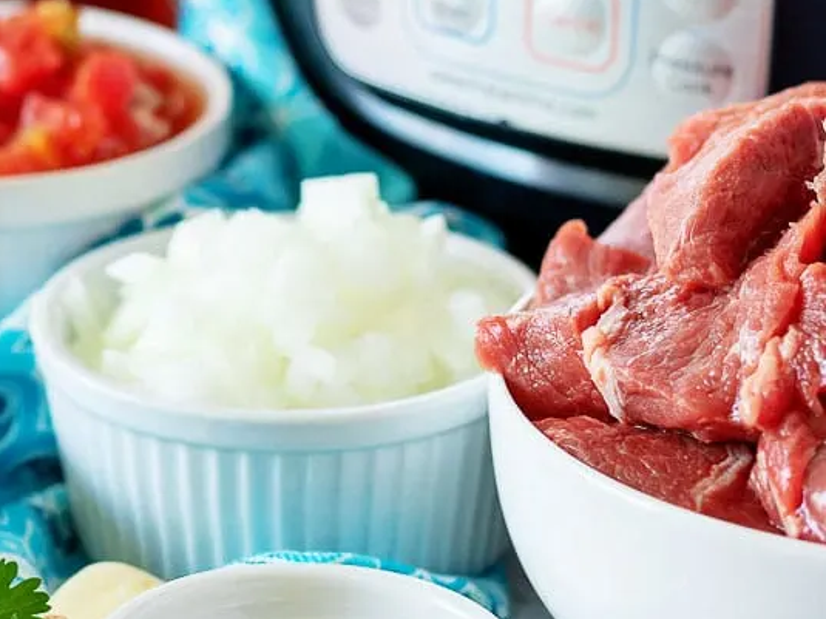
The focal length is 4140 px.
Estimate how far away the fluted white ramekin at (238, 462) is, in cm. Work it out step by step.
Edges: (46, 397), (488, 397)
True size ≈ 8.6 cm
Size in the image = 488 - 46 = 442 px
Distance = focal length * true size / size in the image = 4140 * 8.6 / 442 = 80.6 cm
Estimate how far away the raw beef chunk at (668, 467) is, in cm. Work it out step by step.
Edges: (536, 425), (752, 489)
True size ≈ 4.0 cm
Size in the image = sqrt((752 - 536)^2 + (489 - 425)^2) = 225 px
Distance = focal length * true size / size in the image = 4140 * 4.0 / 225 = 73.6 cm
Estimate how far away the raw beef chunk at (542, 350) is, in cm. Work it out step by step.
Edges: (480, 321), (608, 416)
True size ≈ 2.9 cm
Size in the image = sqrt((608 - 480)^2 + (416 - 321)^2) = 159 px
Distance = focal length * true size / size in the image = 4140 * 2.9 / 159 = 75.5 cm
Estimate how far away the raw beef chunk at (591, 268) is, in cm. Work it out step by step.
Edges: (534, 300), (649, 261)
True size ≈ 2.3 cm
Size in the image = sqrt((649 - 534)^2 + (300 - 261)^2) = 121 px
Distance = focal length * true size / size in the image = 4140 * 2.3 / 121 = 78.7 cm
